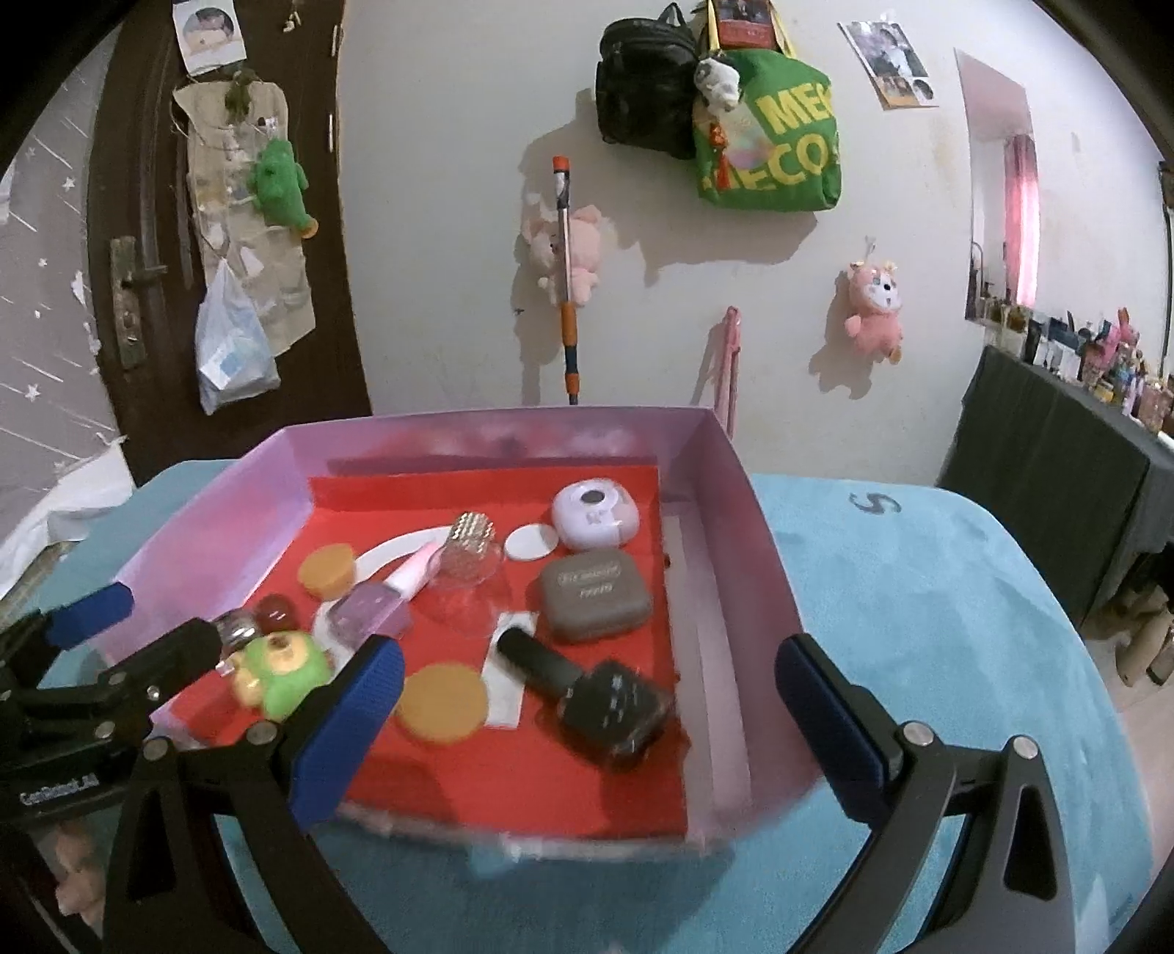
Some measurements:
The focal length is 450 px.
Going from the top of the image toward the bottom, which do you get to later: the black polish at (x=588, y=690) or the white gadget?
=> the black polish
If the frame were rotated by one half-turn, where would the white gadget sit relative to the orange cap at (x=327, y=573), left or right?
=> left
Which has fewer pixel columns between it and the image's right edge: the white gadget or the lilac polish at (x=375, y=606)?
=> the white gadget
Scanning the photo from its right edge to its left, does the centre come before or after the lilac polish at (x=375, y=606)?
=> before
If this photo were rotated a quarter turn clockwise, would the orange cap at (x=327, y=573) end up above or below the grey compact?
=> above
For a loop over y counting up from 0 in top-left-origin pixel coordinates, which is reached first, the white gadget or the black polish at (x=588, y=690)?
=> the white gadget
